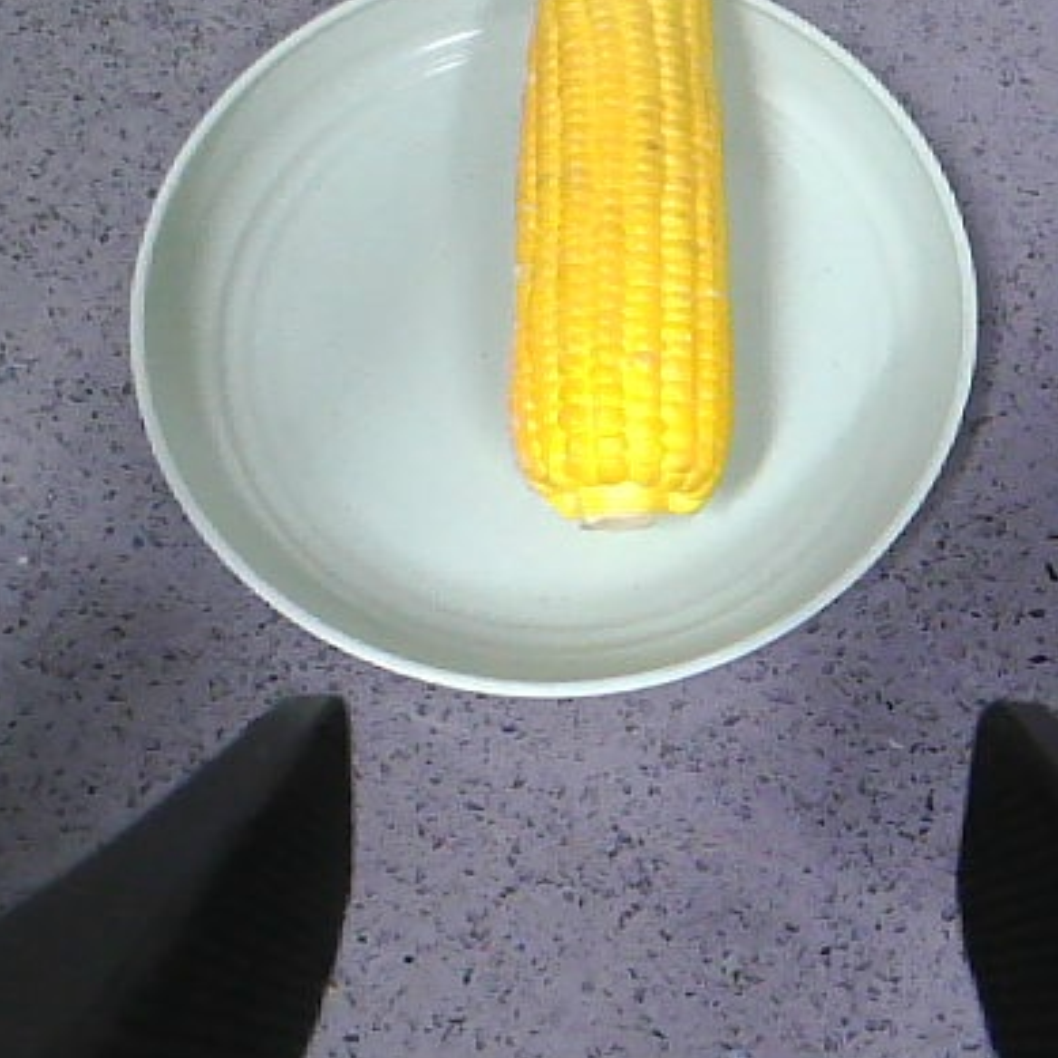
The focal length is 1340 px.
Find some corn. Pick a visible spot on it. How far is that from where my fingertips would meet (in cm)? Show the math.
Where the fingertips would meet: pixel (670, 794), depth ≈ 12.0 cm
Corn: pixel (624, 257), depth ≈ 27.9 cm
Ahead = object depth - fingertip depth = 27.9 - 12.0 = 15.9 cm
Right of the fingertips ≈ -0.9 cm
Down from the fingertips ≈ -7.3 cm
Distance = √(ahead² + right² + down²) = √(15.9² + (-0.9)² + (-7.3)²) = 17.5 cm
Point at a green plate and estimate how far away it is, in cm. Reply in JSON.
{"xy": [322, 297], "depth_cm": 32.6}
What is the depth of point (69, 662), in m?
0.29
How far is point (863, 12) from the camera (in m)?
0.37
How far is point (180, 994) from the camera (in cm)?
8.0
